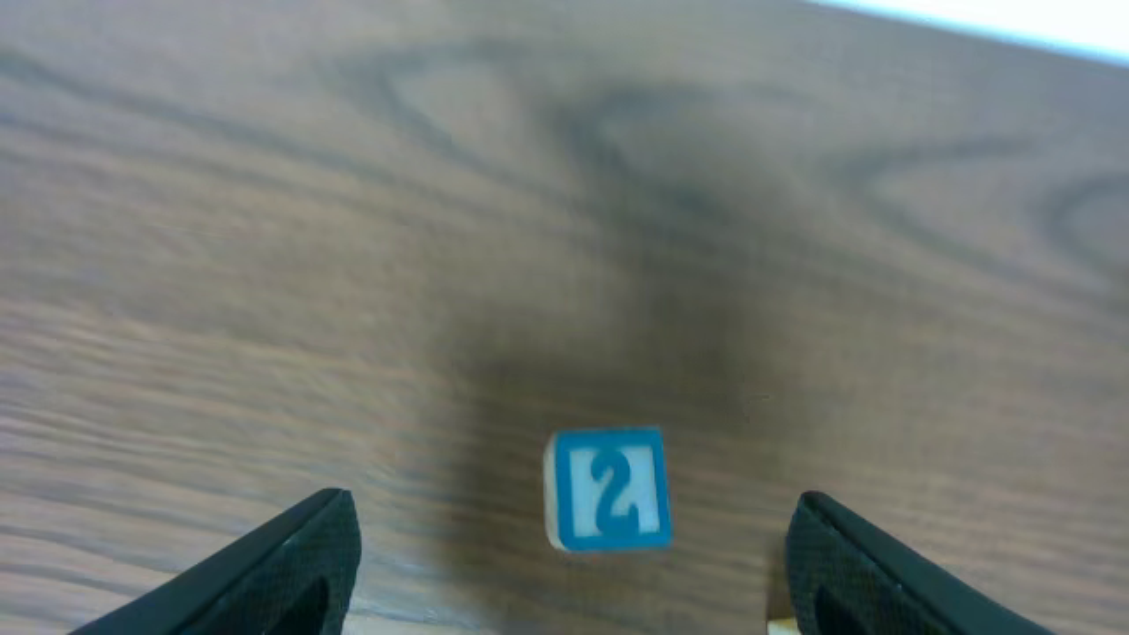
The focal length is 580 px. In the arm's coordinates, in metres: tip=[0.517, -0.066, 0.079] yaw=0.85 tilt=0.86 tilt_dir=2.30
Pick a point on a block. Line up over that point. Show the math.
Block: pixel (605, 464)
Where the gripper would land: (526, 536)
Gap right in the image ≈ 0.018 m
Gap up in the image ≈ 0.017 m
Image right, in the arm's axes = (cos(yaw), sin(yaw)) = (cos(0.85), sin(0.85)) = (0.660, 0.751)
Image up, in the arm's axes = (-sin(yaw), cos(yaw)) = (-0.751, 0.660)
Move = gap right * image right + gap up * image up = 0.018 * (0.660, 0.751) + 0.017 * (-0.751, 0.660) = (-0.001, 0.025) m
New position = tip + move = (0.517, -0.066) + (-0.001, 0.025) = (0.516, -0.041) m
Distance to move = sqrt((-0.001)^2 + 0.025^2) = 0.025 m
Lined up to begin with (within 0.02 m)? 0.025 >= 0.02, so no
